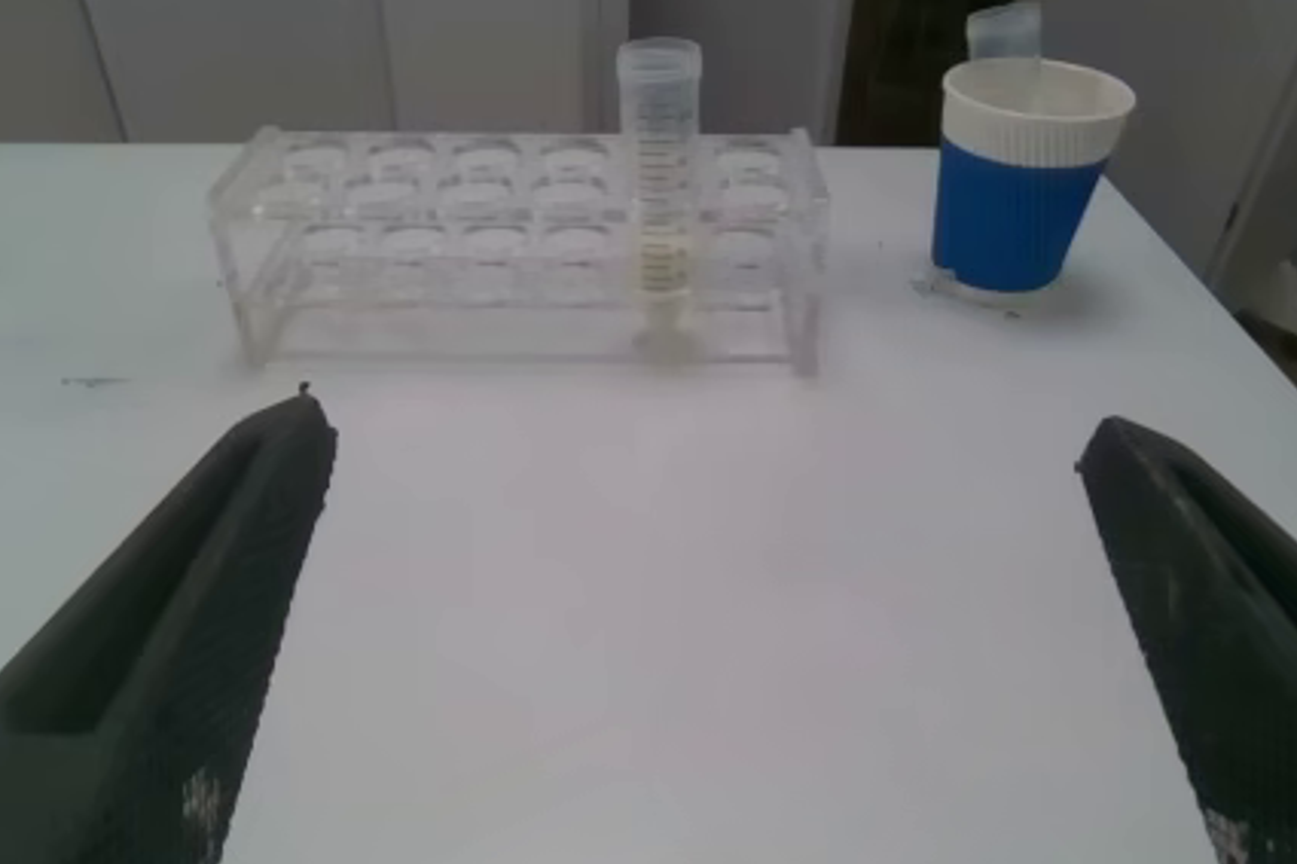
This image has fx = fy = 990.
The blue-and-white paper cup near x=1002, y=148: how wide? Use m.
0.062 m

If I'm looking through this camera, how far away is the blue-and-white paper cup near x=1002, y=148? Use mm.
407 mm

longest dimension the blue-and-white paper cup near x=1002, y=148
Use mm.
100 mm

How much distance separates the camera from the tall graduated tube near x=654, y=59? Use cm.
35.8 cm

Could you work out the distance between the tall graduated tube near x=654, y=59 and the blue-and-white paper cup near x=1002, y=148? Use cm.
15.4 cm

